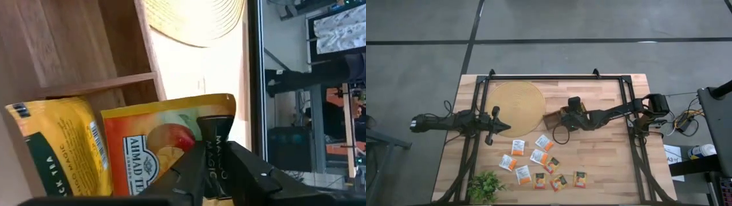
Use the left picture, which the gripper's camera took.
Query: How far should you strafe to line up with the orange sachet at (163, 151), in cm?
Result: I'd say 2.9 centimeters left.
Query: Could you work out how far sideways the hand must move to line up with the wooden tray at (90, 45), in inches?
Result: It comes to 3.5 inches left.
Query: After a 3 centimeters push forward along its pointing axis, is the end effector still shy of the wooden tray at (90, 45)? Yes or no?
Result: Yes
